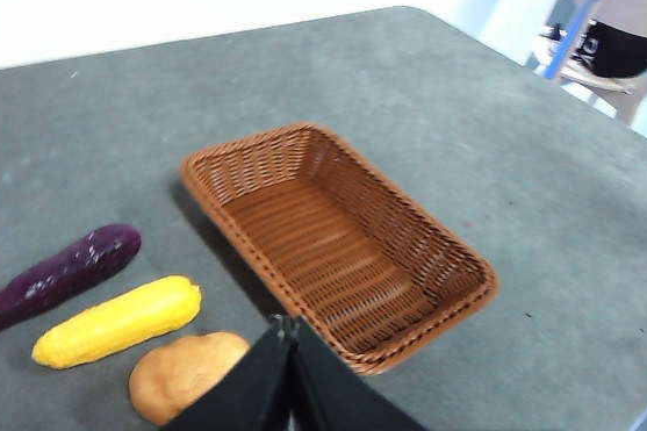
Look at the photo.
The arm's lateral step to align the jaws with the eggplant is 19.9 cm to the left.
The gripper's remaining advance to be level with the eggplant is 28.8 cm.
